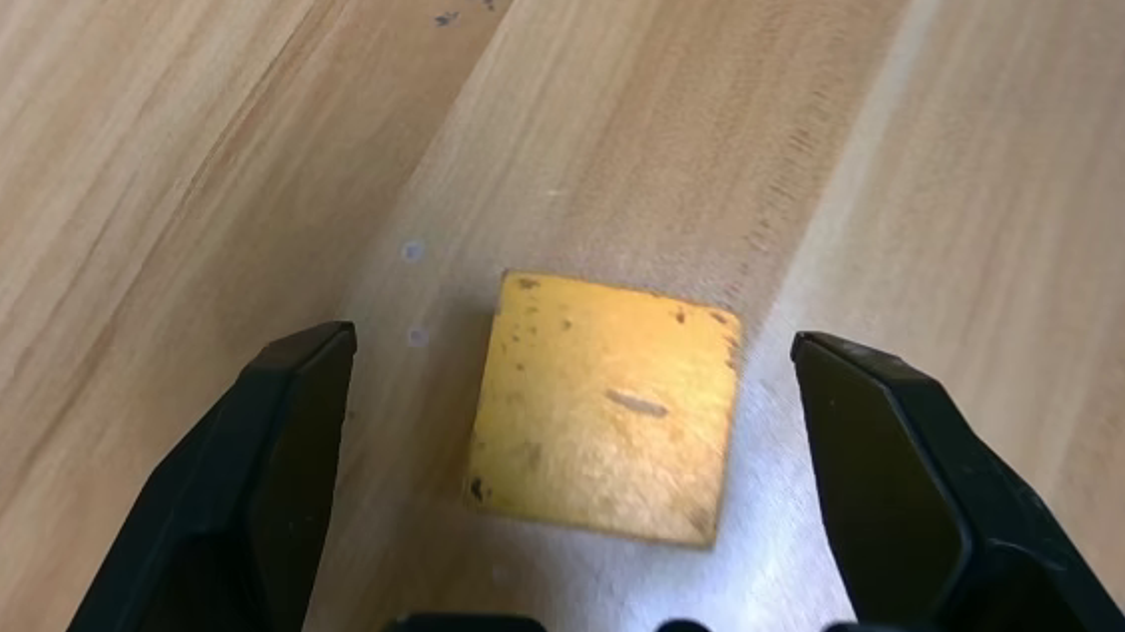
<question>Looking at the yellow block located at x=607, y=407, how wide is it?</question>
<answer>Around 3.8 cm.</answer>
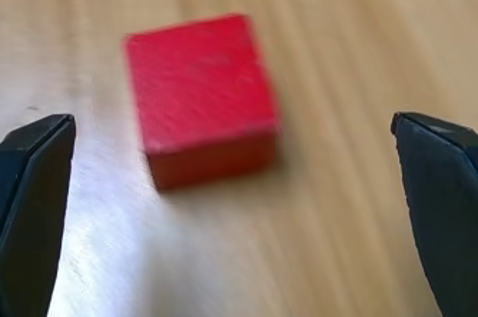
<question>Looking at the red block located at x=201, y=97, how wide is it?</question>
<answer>Around 4.0 cm.</answer>
